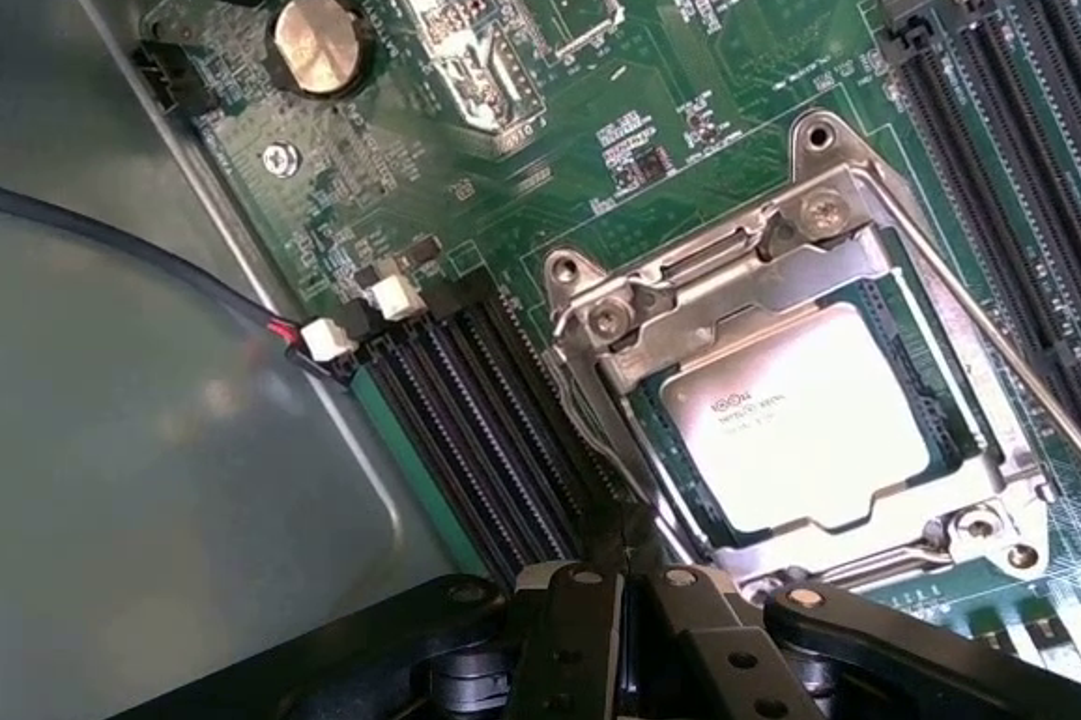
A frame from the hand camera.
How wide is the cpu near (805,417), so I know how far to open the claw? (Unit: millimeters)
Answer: 43
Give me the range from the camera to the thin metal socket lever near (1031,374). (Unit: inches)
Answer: 5.2
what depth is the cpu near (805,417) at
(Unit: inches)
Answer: 5.7
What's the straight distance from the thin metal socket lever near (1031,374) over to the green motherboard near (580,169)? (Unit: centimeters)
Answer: 9.3
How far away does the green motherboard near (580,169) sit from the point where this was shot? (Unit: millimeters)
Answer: 151
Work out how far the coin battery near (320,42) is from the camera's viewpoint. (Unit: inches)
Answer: 6.0
